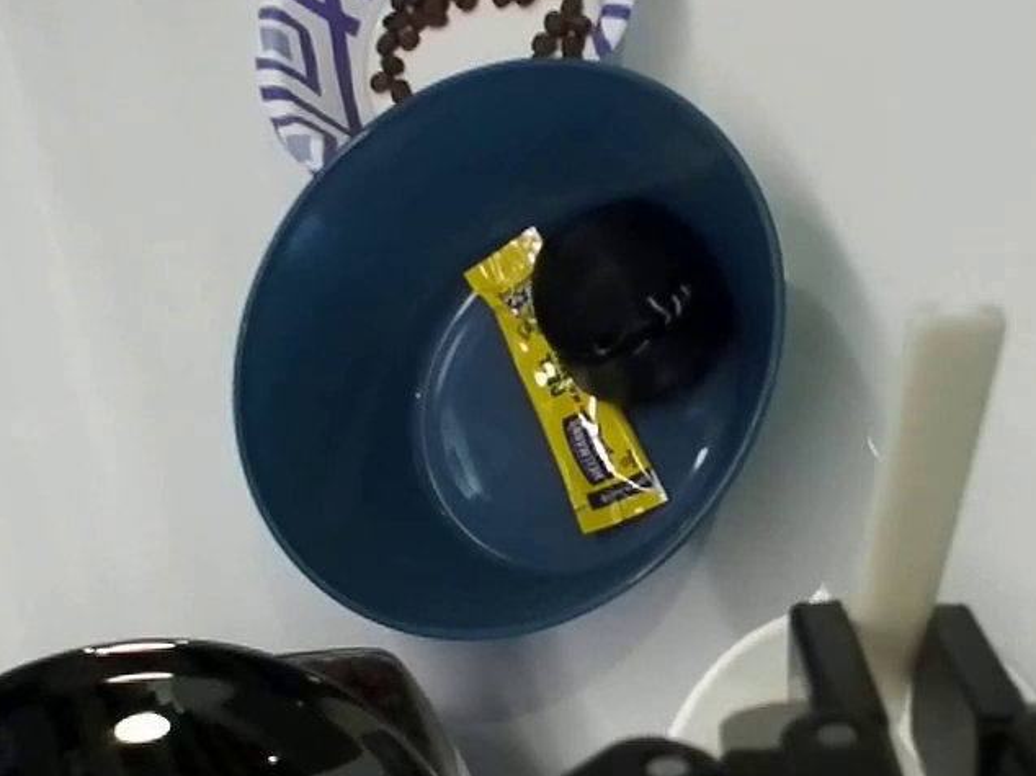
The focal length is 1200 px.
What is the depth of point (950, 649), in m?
0.154
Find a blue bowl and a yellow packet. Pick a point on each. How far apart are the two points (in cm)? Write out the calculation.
Blue bowl: at (407, 489), depth ≈ 41.5 cm
Yellow packet: at (610, 481), depth ≈ 39.1 cm
Gap across the image ≈ 7.1 cm
Depth gap = 41.5 − 39.1 = 2.4 cm
Distance = √(gap across the image² + depth gap²) = √(7.1² + 2.4²) = 7.5 cm
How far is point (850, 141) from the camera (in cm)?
39.6
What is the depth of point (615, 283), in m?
0.349
